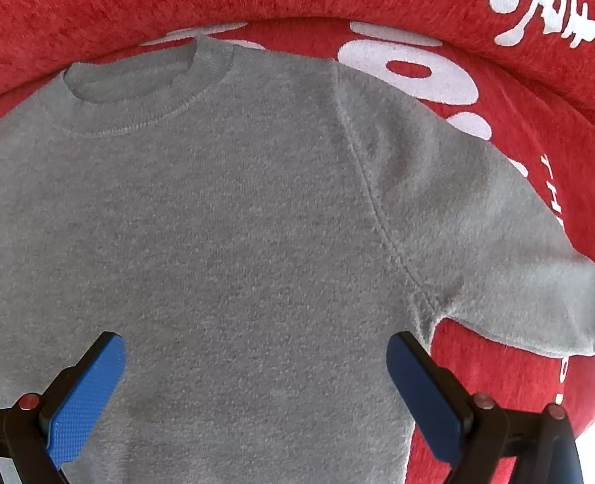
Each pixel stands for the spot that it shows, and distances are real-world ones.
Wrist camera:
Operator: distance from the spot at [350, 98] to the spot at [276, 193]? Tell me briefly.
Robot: Looks like 8.4cm.
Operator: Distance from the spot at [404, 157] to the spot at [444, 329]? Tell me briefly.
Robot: I'd say 11.1cm.
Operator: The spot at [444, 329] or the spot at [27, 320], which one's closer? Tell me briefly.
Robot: The spot at [27, 320], by the look of it.
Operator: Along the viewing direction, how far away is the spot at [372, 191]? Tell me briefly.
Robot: Looks like 16.8cm.
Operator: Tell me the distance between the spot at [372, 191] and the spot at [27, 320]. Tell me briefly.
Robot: About 21.5cm.
